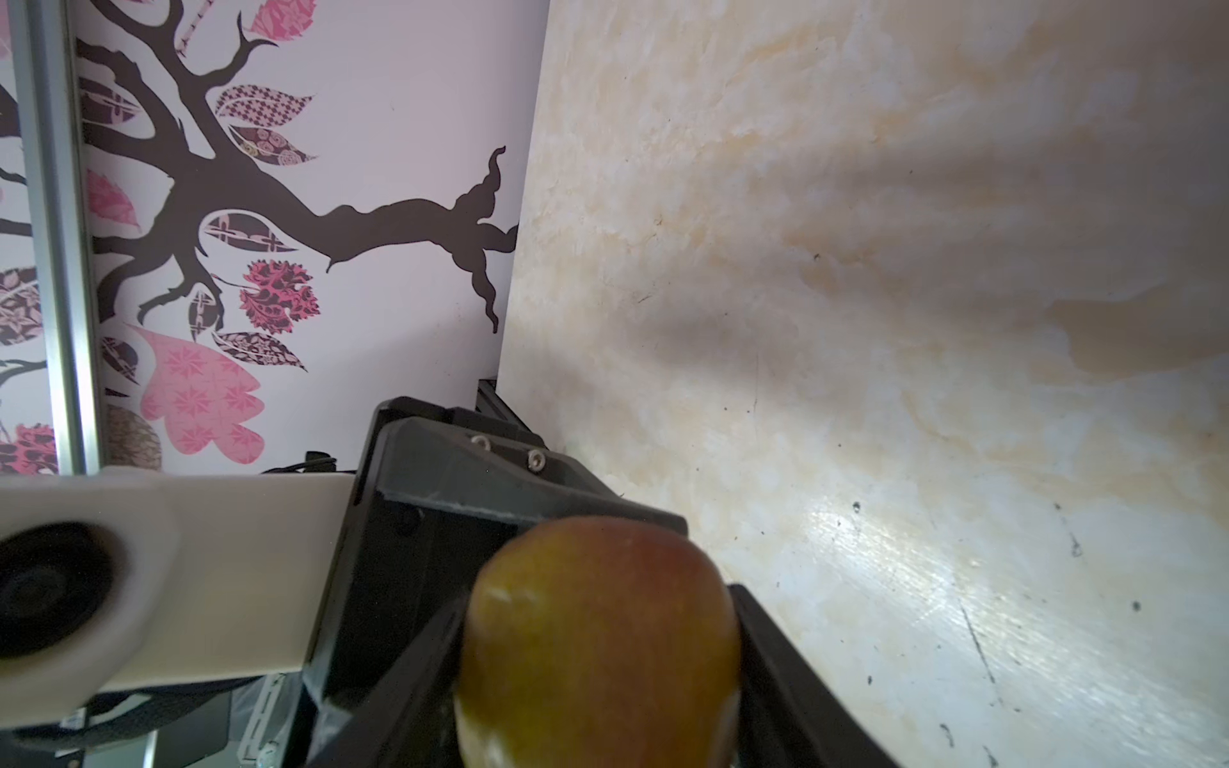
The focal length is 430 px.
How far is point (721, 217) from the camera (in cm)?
29.7
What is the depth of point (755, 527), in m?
0.267
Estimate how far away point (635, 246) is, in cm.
37.4
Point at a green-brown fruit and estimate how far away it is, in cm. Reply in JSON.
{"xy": [599, 649], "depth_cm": 6.9}
